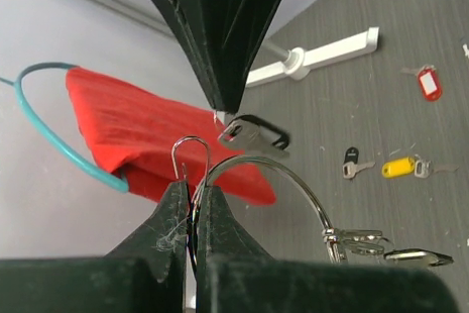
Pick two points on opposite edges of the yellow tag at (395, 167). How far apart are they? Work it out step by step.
Physical size ≈ 4.4 cm
Endpoints: (383, 171), (415, 163)
Apparent size = √((415 - 383)² + (171 - 163)²) = 33 px
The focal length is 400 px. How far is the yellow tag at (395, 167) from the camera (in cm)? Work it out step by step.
Depth = focal length · physical size / apparent size = 400 · 4.4 / 33 = 53.3 cm
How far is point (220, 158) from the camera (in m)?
0.546
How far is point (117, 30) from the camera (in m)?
0.931
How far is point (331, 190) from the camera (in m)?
0.619
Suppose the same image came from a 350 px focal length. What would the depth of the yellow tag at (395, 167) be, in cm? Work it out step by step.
Depth = focal length · physical size / apparent size = 350 · 4.4 / 33 = 46.7 cm
